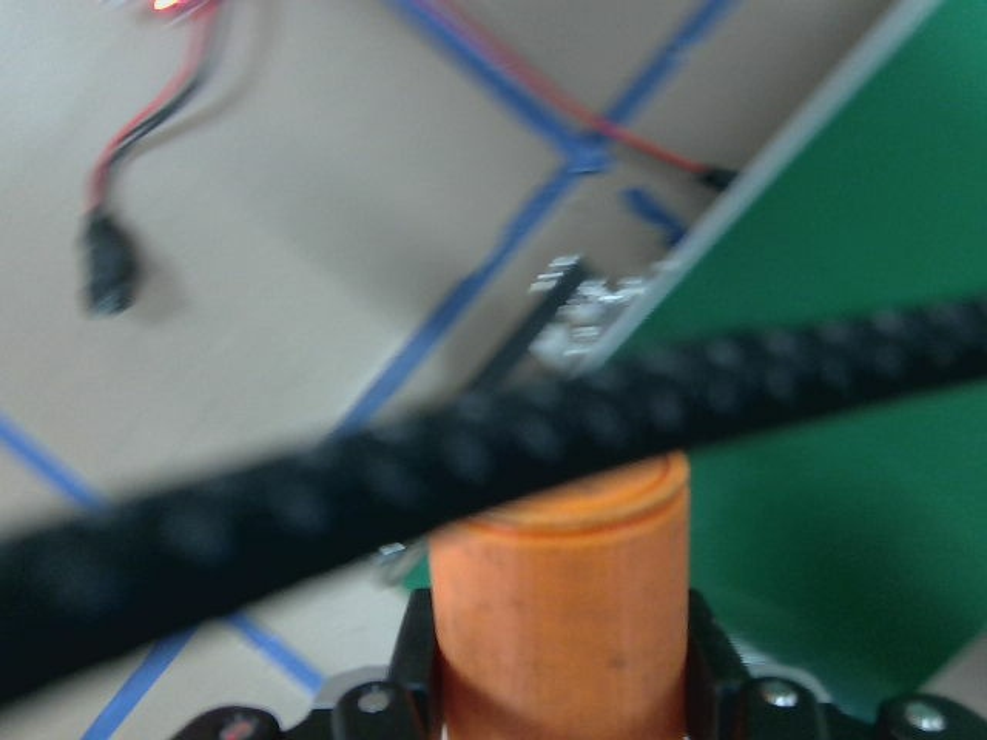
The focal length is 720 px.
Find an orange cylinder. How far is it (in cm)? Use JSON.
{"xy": [560, 589], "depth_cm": 11.0}
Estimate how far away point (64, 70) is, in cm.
28.4
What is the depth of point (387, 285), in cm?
29.0
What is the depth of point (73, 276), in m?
0.295
